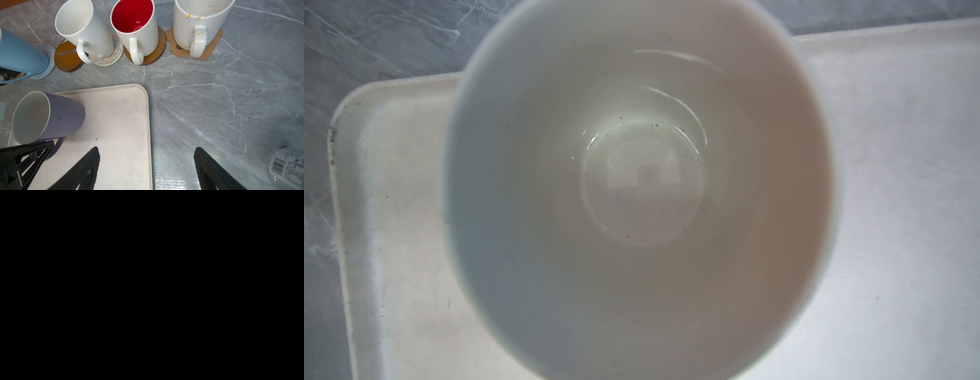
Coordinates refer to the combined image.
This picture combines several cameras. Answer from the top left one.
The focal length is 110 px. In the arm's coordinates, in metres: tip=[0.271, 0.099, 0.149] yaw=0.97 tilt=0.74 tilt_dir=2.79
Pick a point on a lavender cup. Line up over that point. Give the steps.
Lavender cup: at (62, 118)
Spot straight below the gripper: (161, 133)
Offset right in the picture ≈ -0.180 m
Offset up in the picture ≈ 0.028 m
Picture right, in the arm's axes = (cos(yaw), sin(yaw)) = (cos(0.97), sin(0.97)) = (0.565, 0.825)
Picture up, in the arm's axes = (-sin(yaw), cos(yaw)) = (-0.825, 0.565)
Move = offset right × picture right + offset up × picture up = -0.180 × (0.565, 0.825) + 0.028 × (-0.825, 0.565) = (-0.125, -0.133) m
New position = tip + move = (0.271, 0.099) + (-0.125, -0.133) = (0.146, -0.034) m
Distance to move = √((-0.125)² + (-0.133)²) = 0.183 m
Lined up to begin with (within 0.02 m)? 0.183 ≥ 0.02, so no
